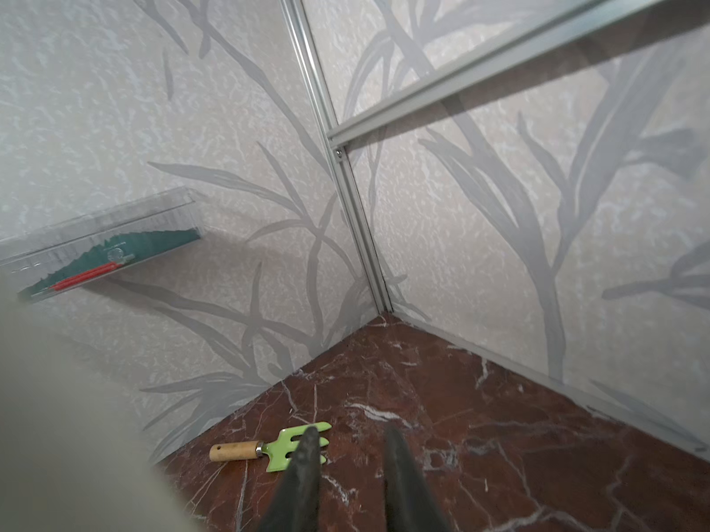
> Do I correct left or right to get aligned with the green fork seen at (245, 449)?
Should be left.
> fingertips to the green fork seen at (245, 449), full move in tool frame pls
Go 160 mm to the left, 345 mm down and 227 mm forward.
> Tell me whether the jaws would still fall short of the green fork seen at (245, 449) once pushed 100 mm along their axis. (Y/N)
Y.
